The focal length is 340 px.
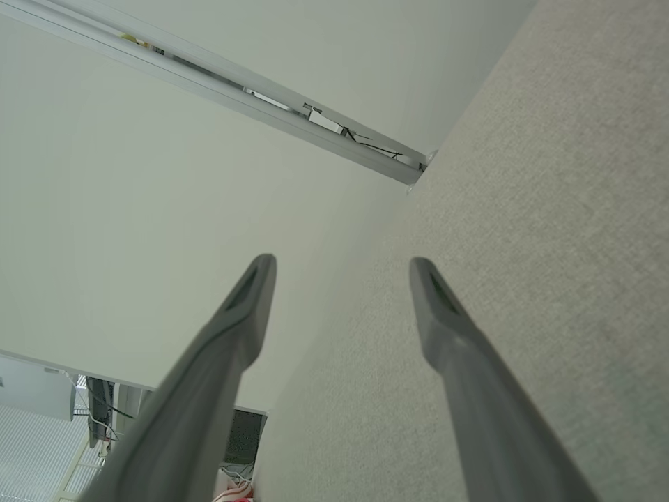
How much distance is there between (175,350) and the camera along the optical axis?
104.7cm

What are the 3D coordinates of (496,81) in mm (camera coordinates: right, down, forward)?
(144, -151, 293)

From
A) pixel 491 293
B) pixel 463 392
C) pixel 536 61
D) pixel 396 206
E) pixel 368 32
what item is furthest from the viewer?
pixel 396 206

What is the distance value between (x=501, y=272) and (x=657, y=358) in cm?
9.1

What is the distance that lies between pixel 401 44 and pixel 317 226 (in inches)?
15.31

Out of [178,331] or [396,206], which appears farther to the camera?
[178,331]

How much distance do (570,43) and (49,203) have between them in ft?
3.156

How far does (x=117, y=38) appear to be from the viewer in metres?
0.569

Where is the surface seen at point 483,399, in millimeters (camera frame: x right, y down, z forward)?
(29, 29, 65)

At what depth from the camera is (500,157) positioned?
0.792ft

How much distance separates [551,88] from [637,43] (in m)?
0.054

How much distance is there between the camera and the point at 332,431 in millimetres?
354

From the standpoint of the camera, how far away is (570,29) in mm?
219

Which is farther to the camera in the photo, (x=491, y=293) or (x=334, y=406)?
(x=334, y=406)

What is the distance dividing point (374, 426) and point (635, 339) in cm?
20.4

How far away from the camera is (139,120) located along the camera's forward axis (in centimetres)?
65.1

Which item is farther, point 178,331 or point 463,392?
point 178,331

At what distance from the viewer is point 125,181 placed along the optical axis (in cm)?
72.6

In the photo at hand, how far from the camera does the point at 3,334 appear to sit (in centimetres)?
102.1

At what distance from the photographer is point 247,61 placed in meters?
0.582

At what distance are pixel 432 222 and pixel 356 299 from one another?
6.23 inches

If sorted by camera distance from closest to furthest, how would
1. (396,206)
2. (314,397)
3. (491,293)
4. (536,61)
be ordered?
(491,293) → (536,61) → (314,397) → (396,206)

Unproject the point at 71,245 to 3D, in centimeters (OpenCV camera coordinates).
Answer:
(-63.4, -1.3, 82.9)
